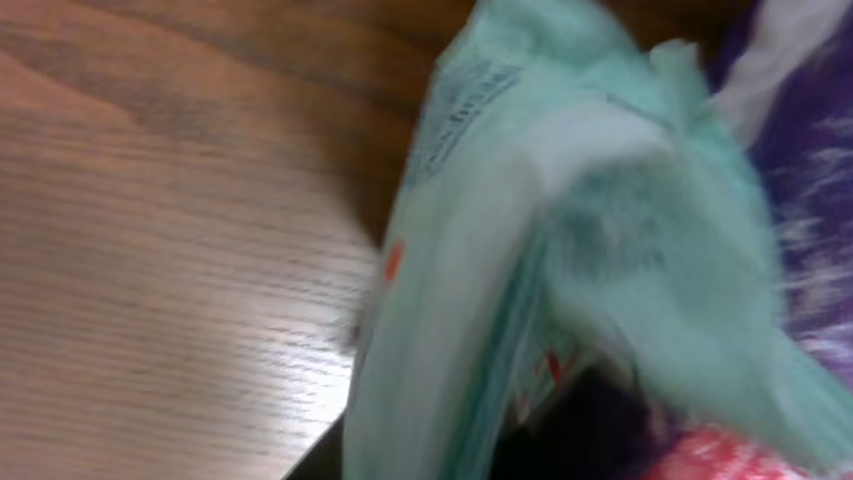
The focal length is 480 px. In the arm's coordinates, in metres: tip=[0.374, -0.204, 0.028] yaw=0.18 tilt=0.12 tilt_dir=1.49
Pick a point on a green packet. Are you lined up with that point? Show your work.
Green packet: pixel (512, 206)
Going straight down, the gripper lands at: (416, 344)
Gap right in the image ≈ 0.013 m
Gap up in the image ≈ 0.048 m
Image right, in the arm's axes = (cos(yaw), sin(yaw)) = (cos(0.18), sin(0.18)) = (0.984, 0.179)
Image up, in the arm's axes = (-sin(yaw), cos(yaw)) = (-0.179, 0.984)
Move = gap right × image right + gap up × image up = 0.013 × (0.984, 0.179) + 0.048 × (-0.179, 0.984) = (0.004, 0.050) m
New position = tip + move = (0.374, -0.204) + (0.004, 0.050) = (0.378, -0.154) m
Length of the move = √(0.004² + 0.050²) = 0.050 m
Lined up (within 0.02 m)? 0.050 ≥ 0.02, so no
